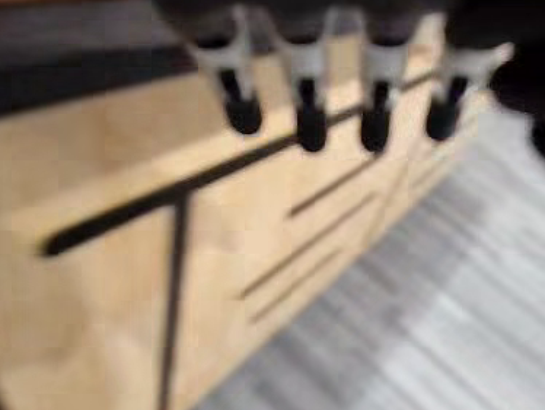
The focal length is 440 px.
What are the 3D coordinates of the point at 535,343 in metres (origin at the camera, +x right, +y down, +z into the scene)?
(0.491, 0.258, 0.738)

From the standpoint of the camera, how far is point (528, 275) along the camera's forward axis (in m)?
0.85

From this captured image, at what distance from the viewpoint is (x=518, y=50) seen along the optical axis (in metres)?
0.06

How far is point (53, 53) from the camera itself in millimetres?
133

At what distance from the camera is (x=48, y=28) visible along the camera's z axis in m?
0.13

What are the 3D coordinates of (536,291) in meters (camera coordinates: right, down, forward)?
(0.551, 0.177, 0.831)

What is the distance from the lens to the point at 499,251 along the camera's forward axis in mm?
879

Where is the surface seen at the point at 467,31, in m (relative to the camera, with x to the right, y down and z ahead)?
(0.026, -0.023, 0.057)

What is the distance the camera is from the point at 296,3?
7.6 centimetres

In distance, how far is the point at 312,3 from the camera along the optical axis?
0.08 meters

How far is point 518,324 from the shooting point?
759mm

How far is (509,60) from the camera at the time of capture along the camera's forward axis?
64 millimetres
